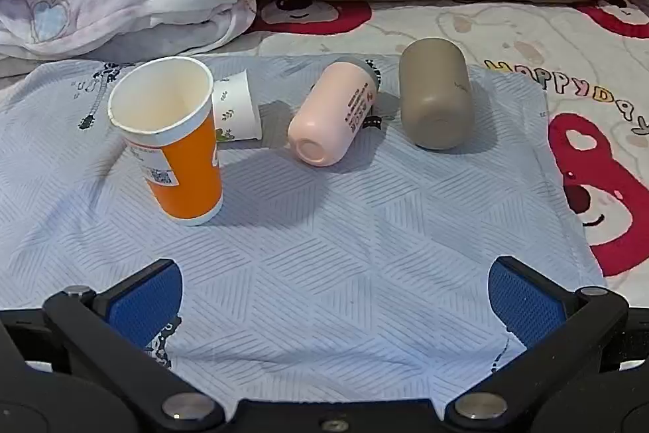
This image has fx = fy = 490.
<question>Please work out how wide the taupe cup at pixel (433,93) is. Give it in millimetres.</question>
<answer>74 mm</answer>
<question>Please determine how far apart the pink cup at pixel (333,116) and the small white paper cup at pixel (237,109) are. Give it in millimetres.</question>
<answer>93 mm</answer>
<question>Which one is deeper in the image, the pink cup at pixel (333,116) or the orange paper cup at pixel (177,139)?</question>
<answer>The pink cup</answer>
